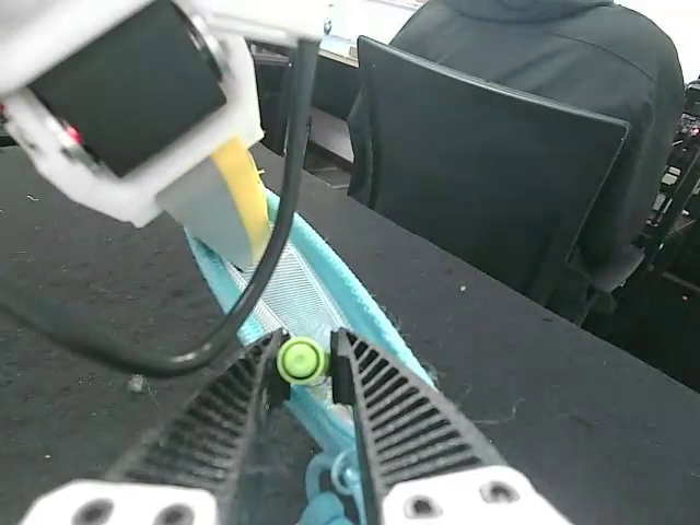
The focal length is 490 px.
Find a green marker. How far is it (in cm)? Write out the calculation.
Position in the image: (302, 360)
Edges: (277, 360), (327, 360)
Span in the image = 327 − 277 = 50 px
Actual span ≈ 1.3 cm
Depth = focal length × actual span / span in the image = 490 × 1.3 / 50 = 12.7 cm
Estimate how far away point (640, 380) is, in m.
0.416
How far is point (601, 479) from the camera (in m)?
0.315
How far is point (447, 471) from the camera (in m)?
0.084
